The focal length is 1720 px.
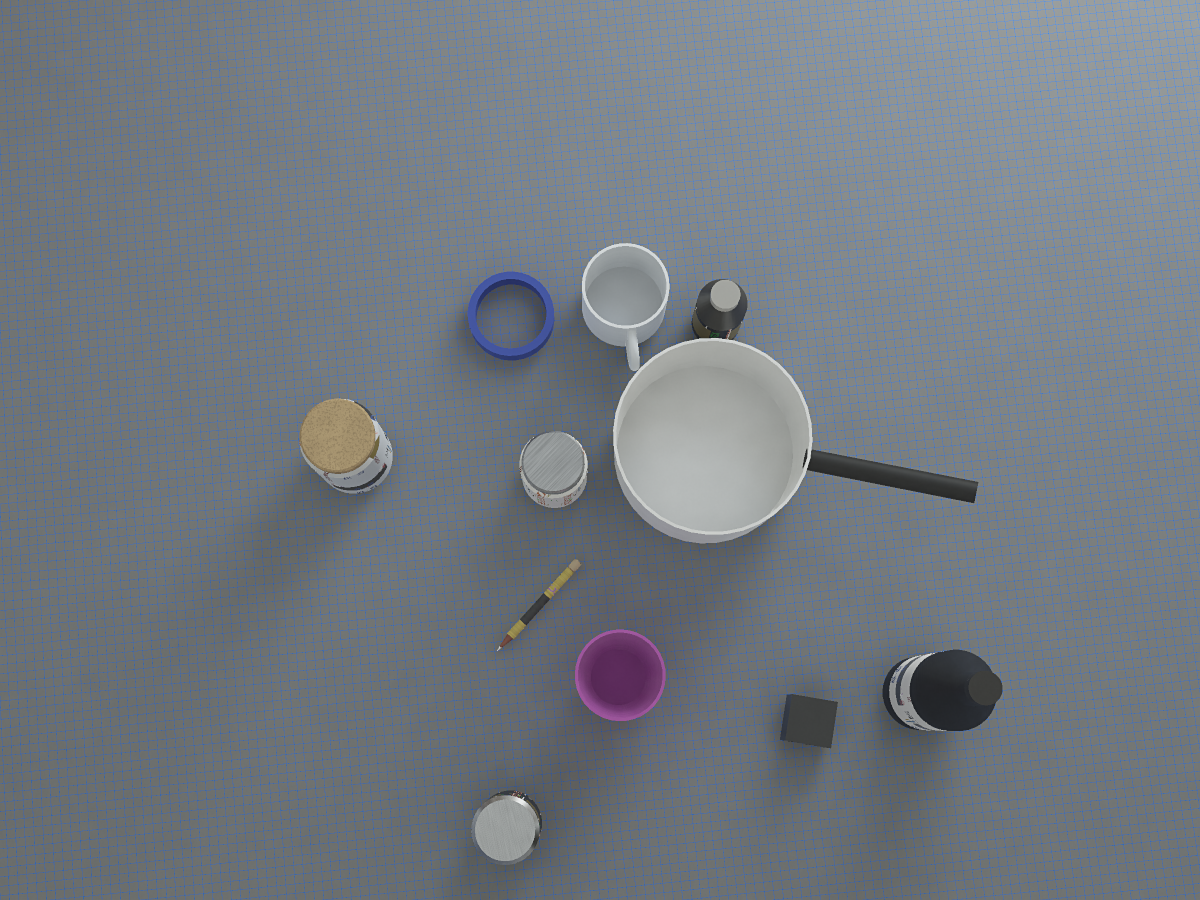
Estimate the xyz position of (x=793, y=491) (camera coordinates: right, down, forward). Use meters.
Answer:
(0.193, 0.041, 1.719)

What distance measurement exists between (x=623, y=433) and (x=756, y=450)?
0.469 feet

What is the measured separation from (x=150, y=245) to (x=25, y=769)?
22.40 inches

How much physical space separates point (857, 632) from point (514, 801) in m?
0.411

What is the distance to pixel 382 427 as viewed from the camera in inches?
72.46

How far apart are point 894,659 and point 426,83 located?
2.642 ft

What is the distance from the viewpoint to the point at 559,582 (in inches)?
71.17

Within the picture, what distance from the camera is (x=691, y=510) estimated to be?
5.992 feet

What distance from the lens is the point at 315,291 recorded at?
1.863m

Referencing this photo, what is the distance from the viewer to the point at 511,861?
1654 millimetres

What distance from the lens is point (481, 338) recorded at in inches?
72.13

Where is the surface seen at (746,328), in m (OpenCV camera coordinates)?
(0.158, -0.131, 1.862)

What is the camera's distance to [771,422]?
1.842 metres

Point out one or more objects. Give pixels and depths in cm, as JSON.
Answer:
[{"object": "pot", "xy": [729, 443], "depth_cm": 183.8}, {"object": "jar", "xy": [553, 469], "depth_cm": 172.8}]

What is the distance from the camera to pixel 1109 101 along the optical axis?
190.6 cm

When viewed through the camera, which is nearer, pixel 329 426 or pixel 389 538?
pixel 329 426

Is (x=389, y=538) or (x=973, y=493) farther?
(x=389, y=538)
